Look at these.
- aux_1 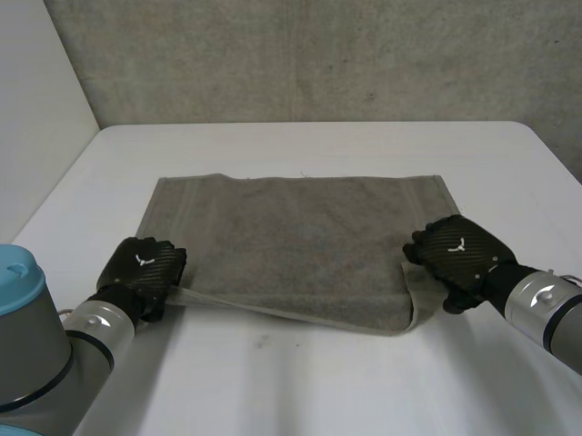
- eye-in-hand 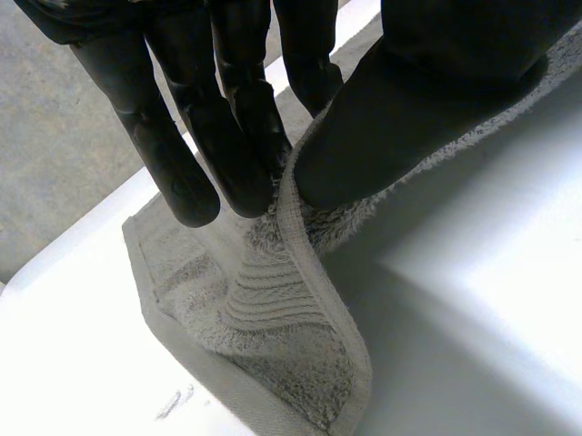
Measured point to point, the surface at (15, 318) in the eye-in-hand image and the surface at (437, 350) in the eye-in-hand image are 519 millimetres apart.
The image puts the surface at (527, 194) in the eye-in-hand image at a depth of 178 millimetres.
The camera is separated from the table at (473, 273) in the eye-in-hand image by 163 millimetres.
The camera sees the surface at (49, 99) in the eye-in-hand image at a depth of 584 millimetres.
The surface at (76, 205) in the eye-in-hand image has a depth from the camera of 650 millimetres.
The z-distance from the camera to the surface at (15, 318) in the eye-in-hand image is 453 millimetres.
